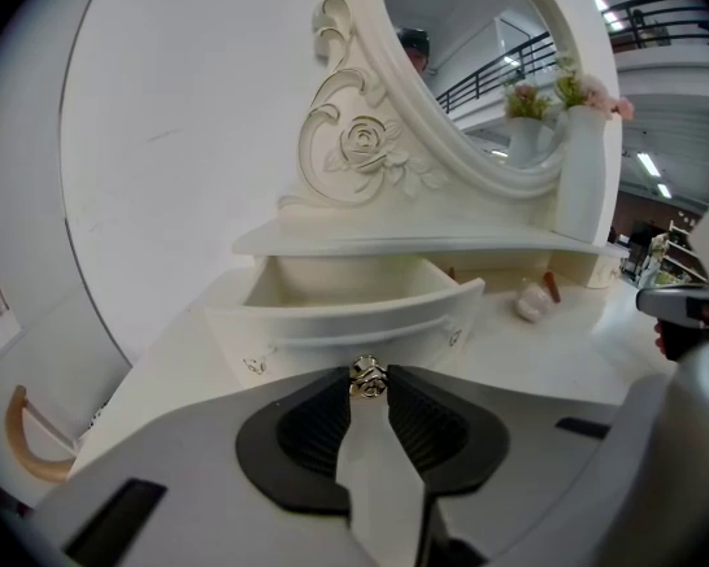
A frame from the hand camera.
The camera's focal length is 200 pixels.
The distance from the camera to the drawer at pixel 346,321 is 10 centimetres.
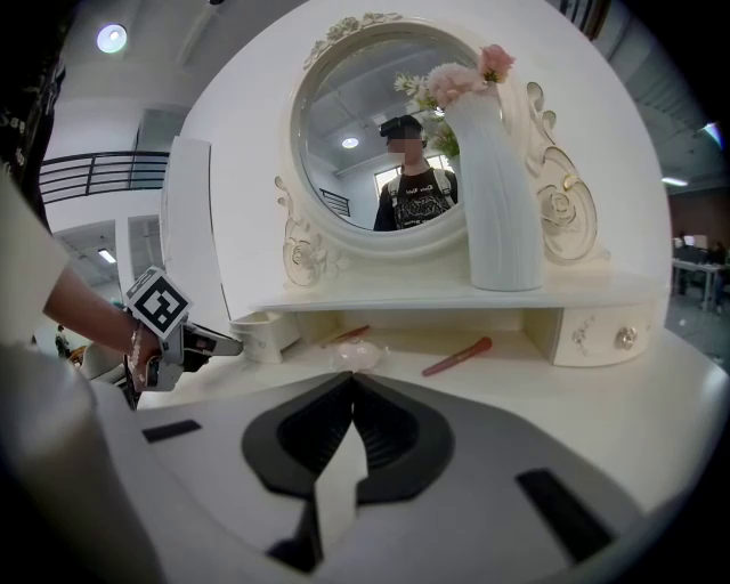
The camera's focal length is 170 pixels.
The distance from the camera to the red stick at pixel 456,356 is 20 centimetres.
